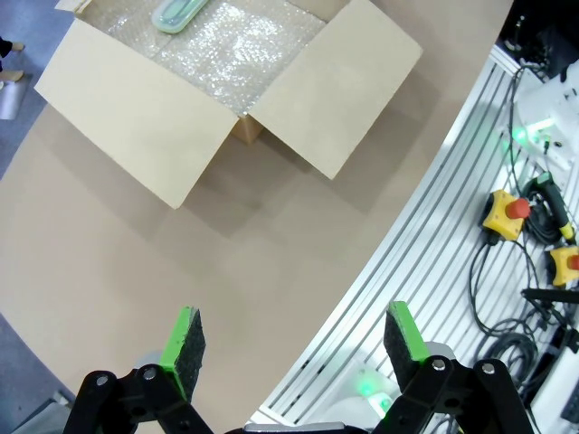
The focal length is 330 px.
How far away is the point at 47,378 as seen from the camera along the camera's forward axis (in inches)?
41.25

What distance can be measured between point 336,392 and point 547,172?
0.642 m

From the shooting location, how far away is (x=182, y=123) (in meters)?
0.350

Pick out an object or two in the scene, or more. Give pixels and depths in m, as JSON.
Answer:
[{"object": "box", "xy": [226, 80], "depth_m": 0.445}]

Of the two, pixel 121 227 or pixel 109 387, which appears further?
pixel 121 227

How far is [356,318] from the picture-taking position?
566mm

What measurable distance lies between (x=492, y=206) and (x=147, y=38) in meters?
0.724

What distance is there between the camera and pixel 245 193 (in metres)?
0.440

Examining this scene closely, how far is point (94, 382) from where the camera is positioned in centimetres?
8.3

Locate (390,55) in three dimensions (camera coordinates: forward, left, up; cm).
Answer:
(37.2, -13.0, 21.4)

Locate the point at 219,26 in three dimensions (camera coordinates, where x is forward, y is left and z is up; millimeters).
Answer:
(455, 111, 312)

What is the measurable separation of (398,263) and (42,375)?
150.3 cm

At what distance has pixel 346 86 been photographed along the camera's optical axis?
0.358m

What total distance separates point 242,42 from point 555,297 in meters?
0.692

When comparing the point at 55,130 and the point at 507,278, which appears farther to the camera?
the point at 507,278

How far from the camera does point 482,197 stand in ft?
1.995

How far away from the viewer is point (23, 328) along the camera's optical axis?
40.5 centimetres

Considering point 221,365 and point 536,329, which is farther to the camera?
point 536,329
